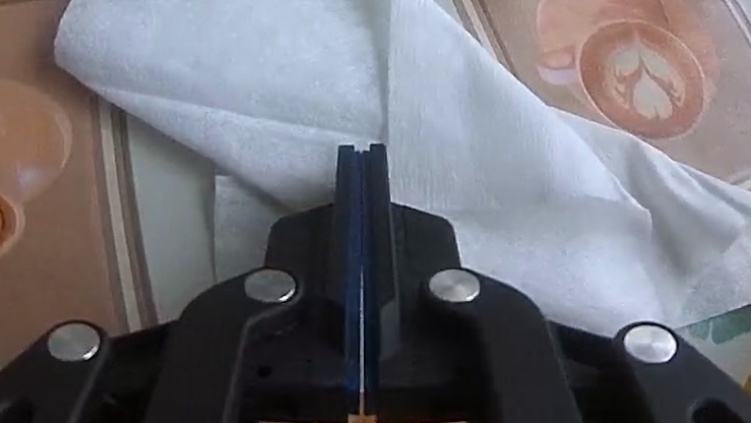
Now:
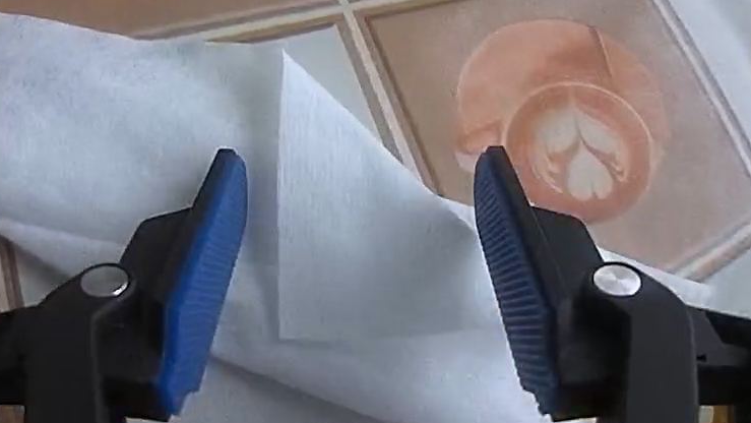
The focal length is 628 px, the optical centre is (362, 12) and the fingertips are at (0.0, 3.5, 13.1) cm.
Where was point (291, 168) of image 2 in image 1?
[401, 62]
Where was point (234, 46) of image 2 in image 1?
out of view
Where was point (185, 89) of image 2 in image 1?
out of view
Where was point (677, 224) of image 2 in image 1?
[728, 148]
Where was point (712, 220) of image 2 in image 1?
out of view
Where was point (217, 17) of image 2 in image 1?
out of view
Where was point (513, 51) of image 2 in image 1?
out of view
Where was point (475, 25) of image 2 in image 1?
out of view
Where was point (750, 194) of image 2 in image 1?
out of view
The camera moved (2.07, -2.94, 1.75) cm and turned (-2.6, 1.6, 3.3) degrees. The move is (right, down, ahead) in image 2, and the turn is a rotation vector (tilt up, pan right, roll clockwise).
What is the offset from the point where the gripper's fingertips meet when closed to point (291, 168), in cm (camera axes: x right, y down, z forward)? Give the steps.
Match in image 1: (401, 62)
Lens distortion: small
With the camera's turn undone = (401, 62) rotated by (2.6, -1.6, -3.3) degrees = (385, 32)
Shift in y = 32 - 168 = -136 px
Pixels from centre = 32 - 12 = 20 px
Depth = (focal length * move down - pixels from centre * move ahead) / shift = (628 * (-2.94) - 20 * 1.75) / (-136) = (-1846.32 - 35) / (-136) = -1881.32 / (-136) = 13.8 cm
Right of the camera = (x - centre x) * depth / focal length = (291 - 362) * 13.8 / 628 = -1.6 cm
Down from the camera = (y - centre y) * depth / focal length = (168 - 12) * 13.8 / 628 = 3.4 cm
From the fingertips = (right, down, depth) - fingertips = (-1.6, 3.4, 13.8) - (0.0, 3.5, 13.1) = (-1.6, -0.1, 0.7) cm
Between the fingers? maybe
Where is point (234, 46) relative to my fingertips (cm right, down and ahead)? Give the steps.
Match in image 1: out of view, so can't triangulate
Depth ≈ 15.3 cm
Right of the camera = (x - centre x) * depth / focal length = (234 - 362) * 15.3 / 628 = -3.1 cm
Down from the camera = (y - centre y) * depth / focal length = (46 - 12) * 15.3 / 628 = 0.8 cm
From the fingertips = (right, down, depth) - fingertips = (-3.1, 0.8, 15.3) - (0.0, 3.5, 13.1) = (-3.1, -2.7, 2.2) cm
Between the fingers? no
